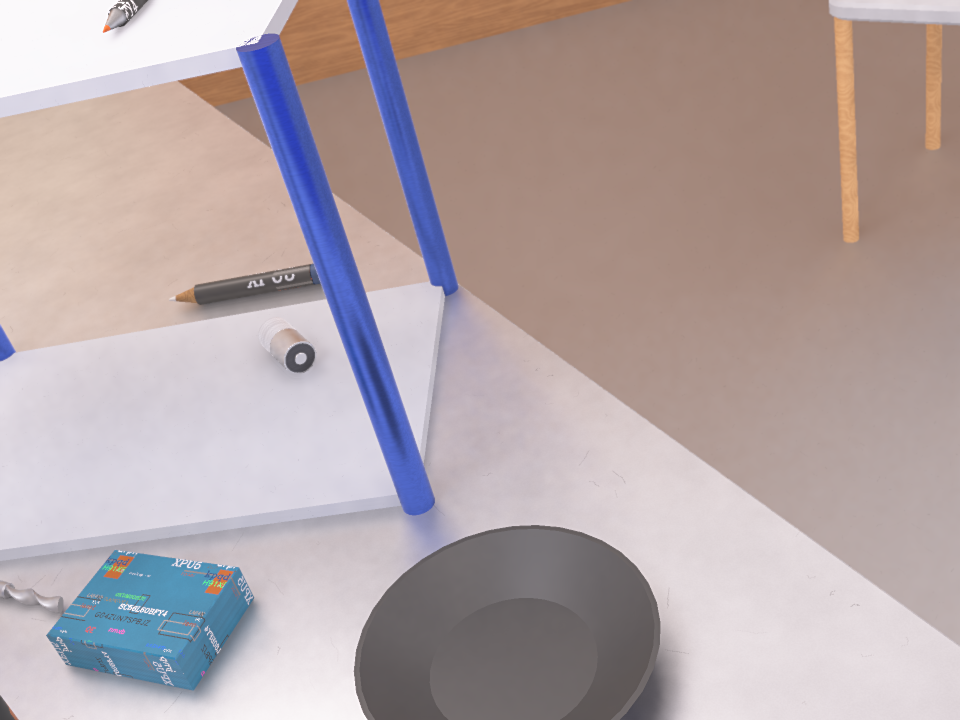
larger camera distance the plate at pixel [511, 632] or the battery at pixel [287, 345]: the battery
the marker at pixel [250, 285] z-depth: 93.8 cm
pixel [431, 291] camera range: 87.1 cm
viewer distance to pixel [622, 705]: 50.7 cm
